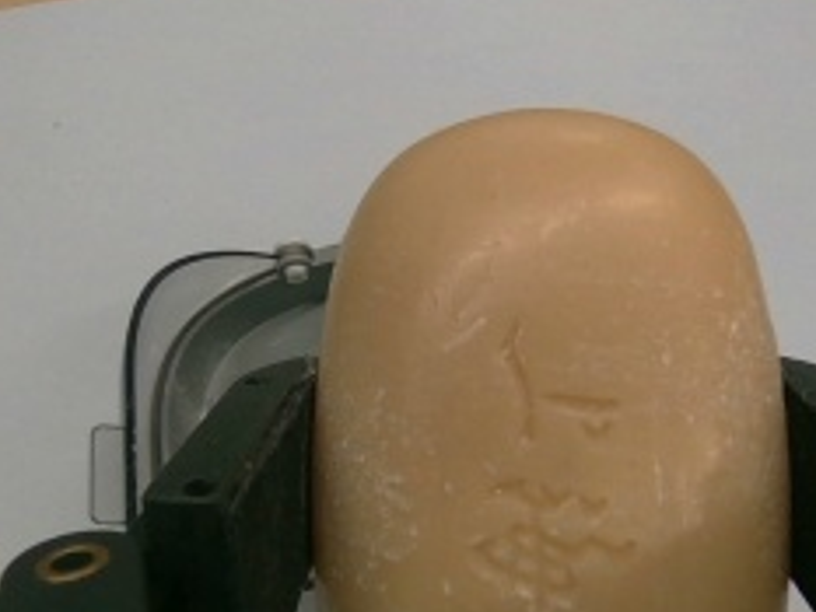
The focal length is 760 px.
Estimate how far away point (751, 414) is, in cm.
8.1
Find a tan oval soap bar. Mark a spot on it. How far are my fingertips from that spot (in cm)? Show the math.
Where the fingertips would meet: at (523, 418), depth ≈ 11.4 cm
Tan oval soap bar: at (555, 463), depth ≈ 7.6 cm
Ahead = object depth − fingertip depth = 7.6 − 11.4 = -3.8 cm
Right of the fingertips ≈ 0.0 cm
Down from the fingertips ≈ 0.2 cm
Straight-line distance = √(ahead² + right² + down²) = √((-3.8)² + 0.0² + 0.2²) = 3.8 cm
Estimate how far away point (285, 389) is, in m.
0.088
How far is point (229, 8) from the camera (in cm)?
31.9
